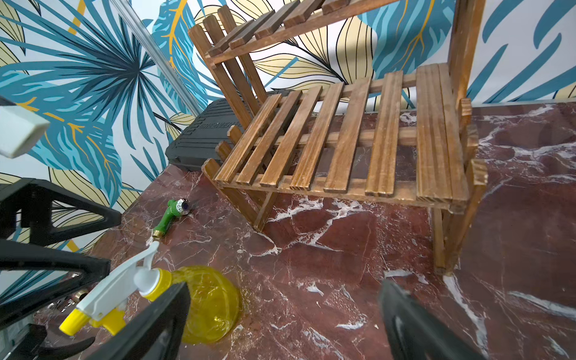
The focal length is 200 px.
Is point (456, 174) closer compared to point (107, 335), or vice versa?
point (456, 174)

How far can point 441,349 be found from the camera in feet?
0.204

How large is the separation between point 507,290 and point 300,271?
24.3 cm

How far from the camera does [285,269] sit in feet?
1.108

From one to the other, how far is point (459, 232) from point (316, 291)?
192 mm

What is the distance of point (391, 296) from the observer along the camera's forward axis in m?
0.089

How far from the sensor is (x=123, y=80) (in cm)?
65.4

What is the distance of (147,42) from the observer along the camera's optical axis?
26.93 inches

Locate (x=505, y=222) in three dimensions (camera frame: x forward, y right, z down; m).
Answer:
(0.274, 0.282, 0.051)

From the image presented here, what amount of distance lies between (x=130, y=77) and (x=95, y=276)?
742mm

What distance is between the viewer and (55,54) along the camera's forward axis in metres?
0.522

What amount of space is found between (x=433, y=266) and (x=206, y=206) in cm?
46.5

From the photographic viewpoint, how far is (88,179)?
60.7 centimetres

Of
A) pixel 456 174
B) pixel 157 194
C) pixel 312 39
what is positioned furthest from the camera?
pixel 157 194

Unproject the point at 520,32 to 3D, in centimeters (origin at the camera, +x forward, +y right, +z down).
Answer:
(34.2, 38.1, -22.5)

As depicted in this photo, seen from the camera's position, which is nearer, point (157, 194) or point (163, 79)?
point (157, 194)

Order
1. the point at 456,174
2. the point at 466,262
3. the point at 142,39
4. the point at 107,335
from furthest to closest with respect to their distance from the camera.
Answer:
the point at 142,39 > the point at 107,335 > the point at 466,262 > the point at 456,174

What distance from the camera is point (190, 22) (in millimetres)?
584

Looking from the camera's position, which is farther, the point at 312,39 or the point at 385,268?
the point at 312,39

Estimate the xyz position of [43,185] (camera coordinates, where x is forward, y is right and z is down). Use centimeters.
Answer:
(20.2, -25.0, 0.5)

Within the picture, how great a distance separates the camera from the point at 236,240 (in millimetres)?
410

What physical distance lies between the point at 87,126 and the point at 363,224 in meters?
0.793

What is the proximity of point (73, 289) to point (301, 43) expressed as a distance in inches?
21.83
